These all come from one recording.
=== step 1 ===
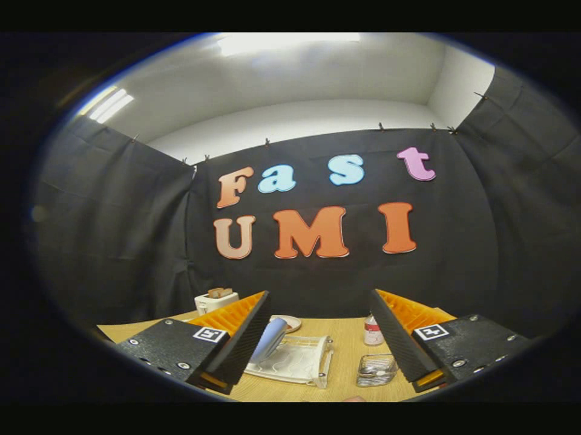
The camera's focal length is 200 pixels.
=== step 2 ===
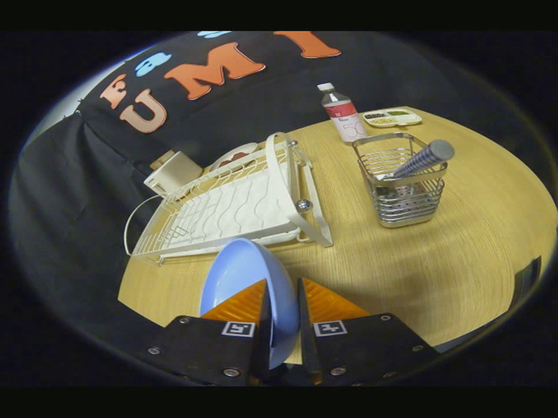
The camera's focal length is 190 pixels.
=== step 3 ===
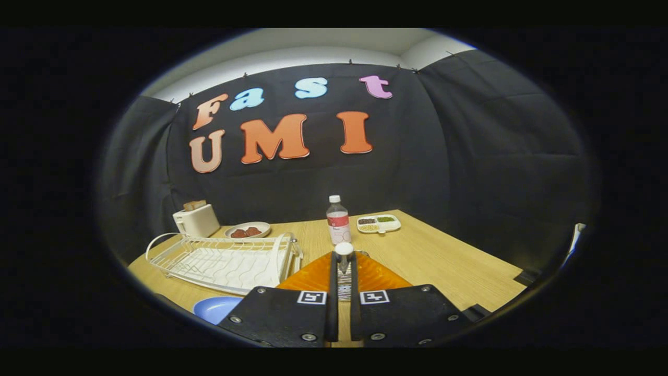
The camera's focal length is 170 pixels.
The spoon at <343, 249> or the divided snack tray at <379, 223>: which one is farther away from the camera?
the divided snack tray

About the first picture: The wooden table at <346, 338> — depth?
0.56 m

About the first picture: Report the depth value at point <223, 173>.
1.32 m

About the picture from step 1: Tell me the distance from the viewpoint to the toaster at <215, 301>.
0.67 m

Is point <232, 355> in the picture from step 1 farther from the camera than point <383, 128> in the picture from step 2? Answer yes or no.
no

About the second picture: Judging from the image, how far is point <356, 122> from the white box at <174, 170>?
0.58 m

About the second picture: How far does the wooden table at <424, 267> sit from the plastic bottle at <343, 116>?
0.33 m

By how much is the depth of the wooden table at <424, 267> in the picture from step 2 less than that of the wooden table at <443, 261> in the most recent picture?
0.18 m

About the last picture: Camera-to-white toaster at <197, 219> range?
0.49 m

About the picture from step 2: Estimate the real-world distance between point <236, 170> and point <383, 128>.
0.40 m

